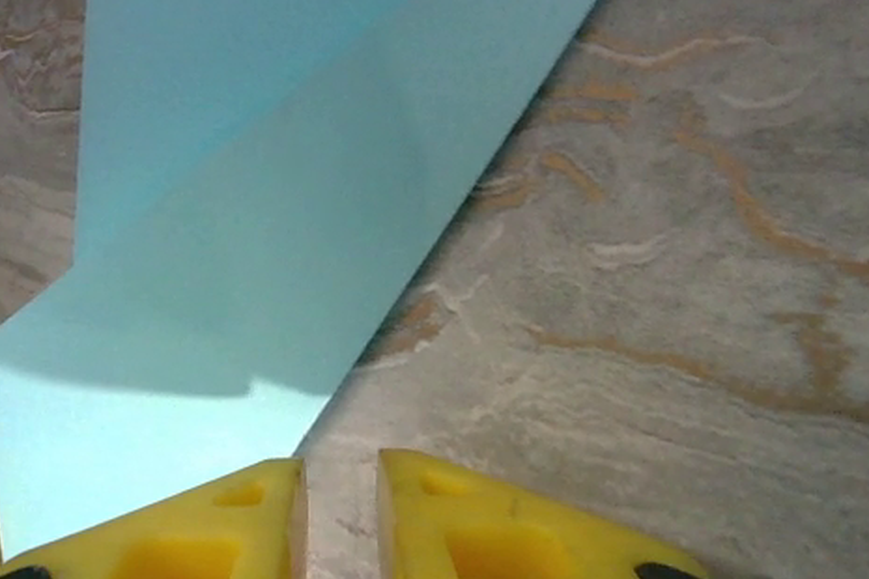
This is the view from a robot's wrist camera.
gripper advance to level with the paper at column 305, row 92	2.8 centimeters.
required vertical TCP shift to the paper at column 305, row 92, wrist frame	Up: 4.4 centimeters.
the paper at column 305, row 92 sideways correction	Left: 0.5 centimeters.
